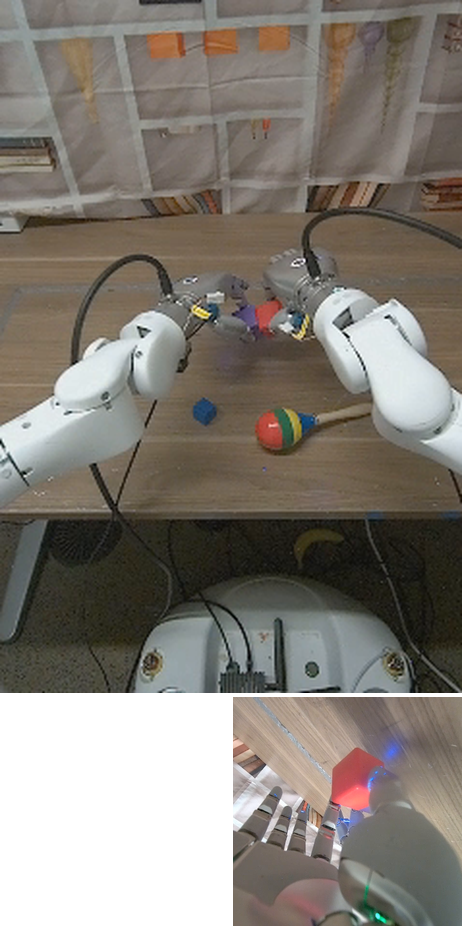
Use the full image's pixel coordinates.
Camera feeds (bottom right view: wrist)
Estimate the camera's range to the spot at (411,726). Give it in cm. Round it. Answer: around 19 centimeters
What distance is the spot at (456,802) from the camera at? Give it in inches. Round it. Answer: around 10 inches
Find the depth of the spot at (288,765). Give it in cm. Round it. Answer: around 41 centimeters
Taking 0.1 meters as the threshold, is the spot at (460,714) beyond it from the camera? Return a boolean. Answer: true
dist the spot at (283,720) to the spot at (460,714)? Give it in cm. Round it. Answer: around 27 centimeters
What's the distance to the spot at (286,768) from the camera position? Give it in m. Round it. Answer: around 0.43 meters
